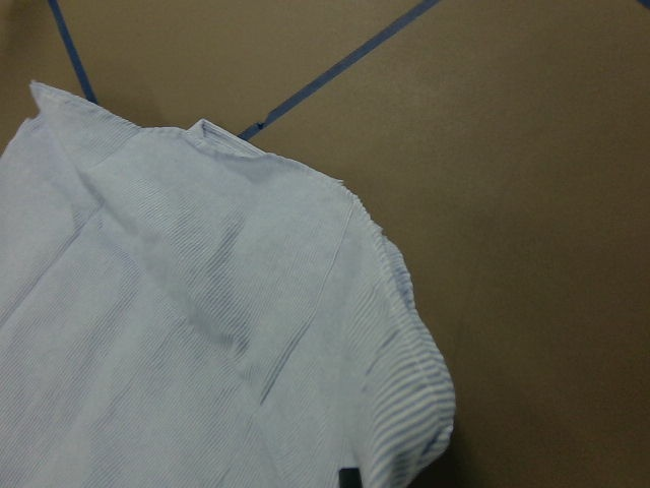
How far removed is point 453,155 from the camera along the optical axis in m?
0.32

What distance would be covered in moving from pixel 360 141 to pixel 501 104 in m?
0.10

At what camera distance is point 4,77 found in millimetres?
523

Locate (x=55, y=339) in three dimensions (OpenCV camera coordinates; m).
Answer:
(-0.202, 0.072, 0.349)

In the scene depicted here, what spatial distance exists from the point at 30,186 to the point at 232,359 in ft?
0.83

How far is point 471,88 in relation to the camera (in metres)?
0.33

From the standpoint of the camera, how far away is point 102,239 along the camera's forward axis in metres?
0.37

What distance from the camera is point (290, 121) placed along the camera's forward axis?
1.235 feet

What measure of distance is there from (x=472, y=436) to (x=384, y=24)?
30.7cm

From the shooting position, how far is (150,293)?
0.34 metres

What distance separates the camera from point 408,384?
0.18 m

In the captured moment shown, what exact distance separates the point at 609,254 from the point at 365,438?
19.2cm

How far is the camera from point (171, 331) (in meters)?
0.32

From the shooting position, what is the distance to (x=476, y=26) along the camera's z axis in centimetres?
34.8

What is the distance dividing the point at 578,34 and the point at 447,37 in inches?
3.49

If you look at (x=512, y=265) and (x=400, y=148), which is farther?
(x=400, y=148)

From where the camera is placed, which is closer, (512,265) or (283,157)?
(512,265)

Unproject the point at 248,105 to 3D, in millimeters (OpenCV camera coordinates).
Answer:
(-66, -116, 396)

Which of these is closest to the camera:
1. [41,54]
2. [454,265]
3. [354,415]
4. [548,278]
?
[354,415]

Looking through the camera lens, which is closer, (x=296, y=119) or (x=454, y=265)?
(x=454, y=265)

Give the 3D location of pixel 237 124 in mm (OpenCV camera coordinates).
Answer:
(-75, -99, 393)

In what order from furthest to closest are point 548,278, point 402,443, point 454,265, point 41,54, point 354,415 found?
point 41,54
point 454,265
point 548,278
point 354,415
point 402,443

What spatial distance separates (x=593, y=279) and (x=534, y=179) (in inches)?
2.81
